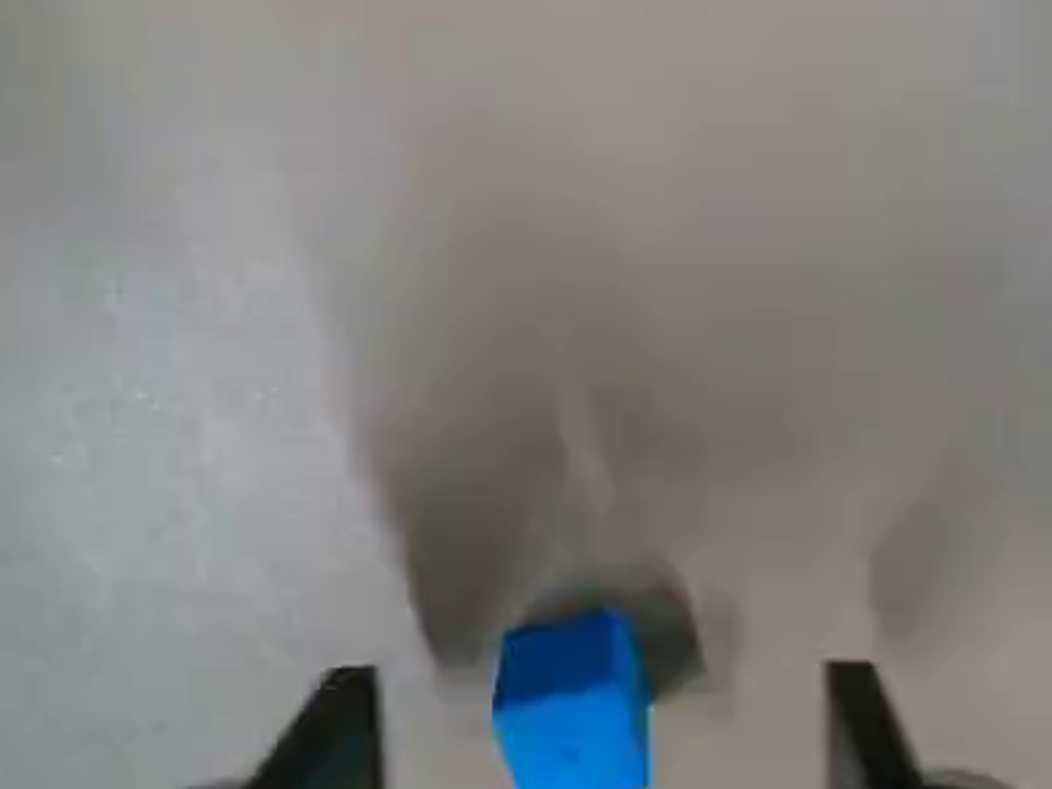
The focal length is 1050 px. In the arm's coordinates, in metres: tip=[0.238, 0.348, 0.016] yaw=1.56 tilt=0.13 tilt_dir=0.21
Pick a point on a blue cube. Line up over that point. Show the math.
Blue cube: at (577, 706)
Going straight down, the gripper lands at: (611, 692)
Gap right in the picture ≈ -0.004 m
Gap up in the picture ≈ 0.004 m
Picture right, in the arm's axes = (cos(yaw), sin(yaw)) = (cos(1.56), sin(1.56)) = (0.011, 1.000)
Picture up, in the arm's axes = (-sin(yaw), cos(yaw)) = (-1.000, 0.011)
Move = gap right * picture right + gap up * picture up = -0.004 * (0.011, 1.000) + 0.004 * (-1.000, 0.011) = (-0.004, -0.004) m
Target = tip + move = (0.238, 0.348) + (-0.004, -0.004) = (0.234, 0.344) m
Length of the move = sqrt((-0.004)^2 + (-0.004)^2) = 0.006 m
Lined up before the move (within 0.02 m)? 0.006 < 0.02, so yes
